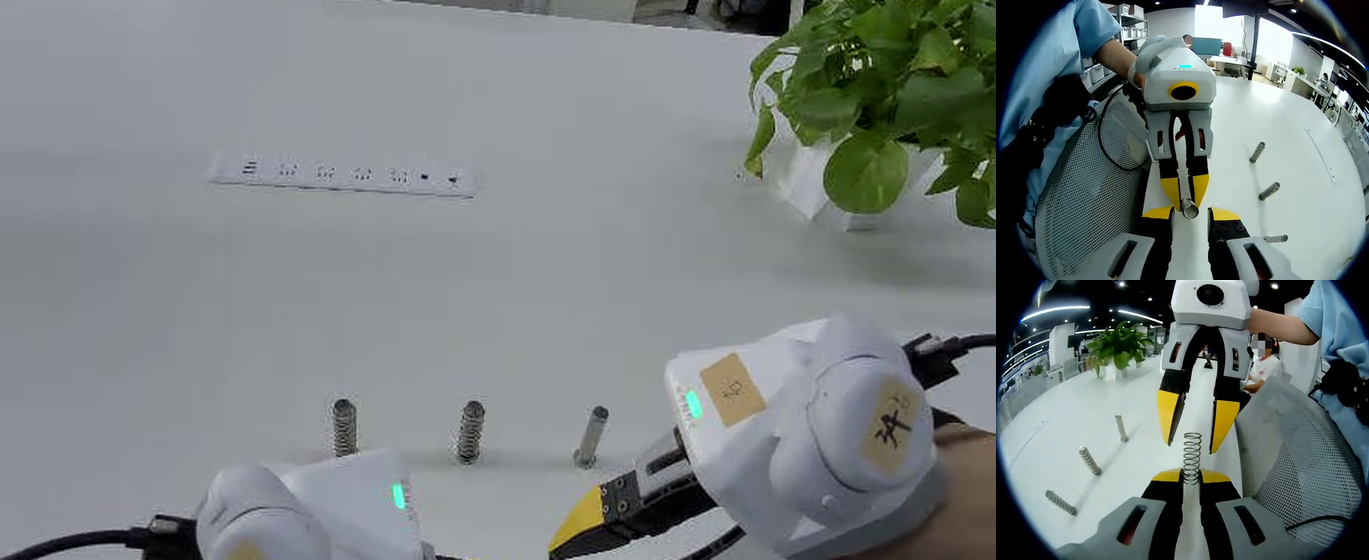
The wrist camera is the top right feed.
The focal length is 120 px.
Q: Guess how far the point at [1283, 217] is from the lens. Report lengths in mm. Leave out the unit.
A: 165
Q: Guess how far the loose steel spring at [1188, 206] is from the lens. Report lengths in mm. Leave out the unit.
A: 134
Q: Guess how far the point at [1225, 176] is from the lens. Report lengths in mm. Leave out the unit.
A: 235
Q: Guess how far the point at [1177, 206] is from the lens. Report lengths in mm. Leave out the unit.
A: 139
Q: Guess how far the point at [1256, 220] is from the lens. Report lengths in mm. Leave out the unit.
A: 172
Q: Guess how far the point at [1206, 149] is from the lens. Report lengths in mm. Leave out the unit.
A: 146
